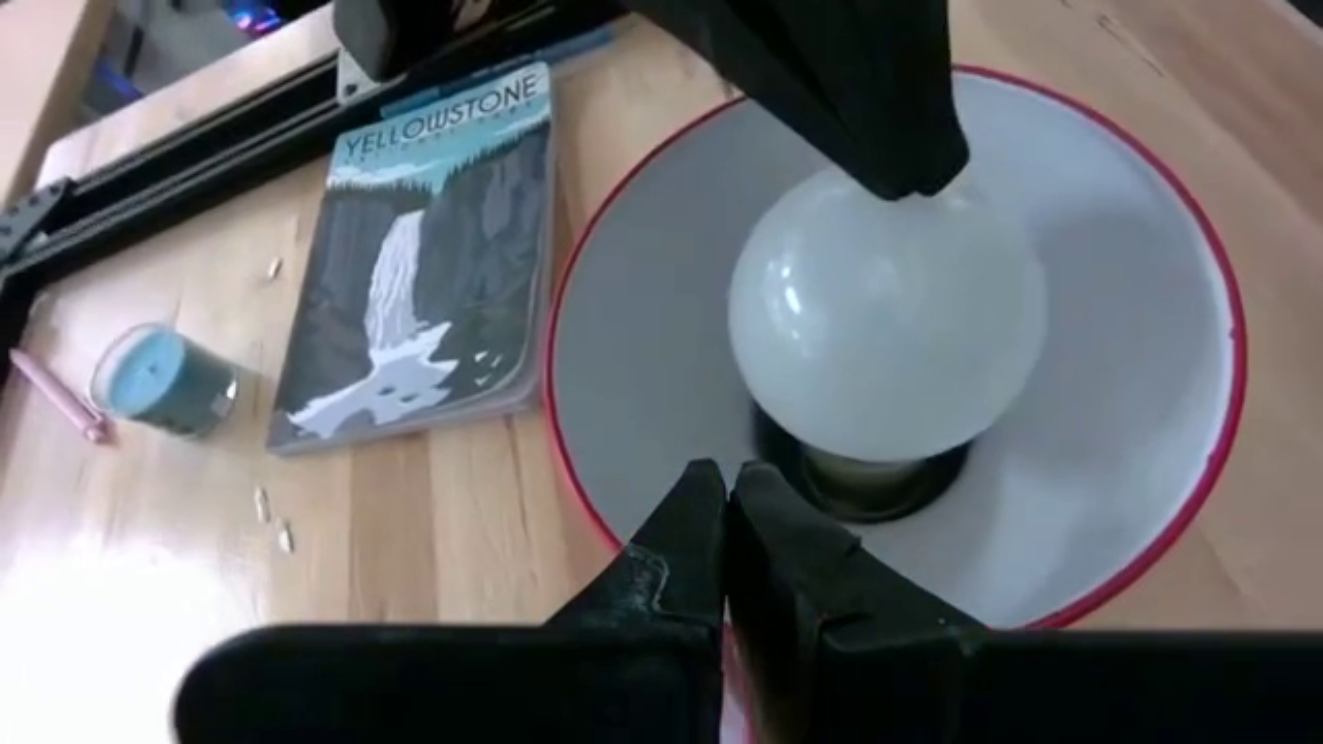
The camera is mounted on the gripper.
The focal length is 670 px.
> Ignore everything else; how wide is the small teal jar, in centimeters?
4.6
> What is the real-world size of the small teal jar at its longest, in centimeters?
6.6
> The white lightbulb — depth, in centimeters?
11.6
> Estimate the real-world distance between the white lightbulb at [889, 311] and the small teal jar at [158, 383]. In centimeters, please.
36.3
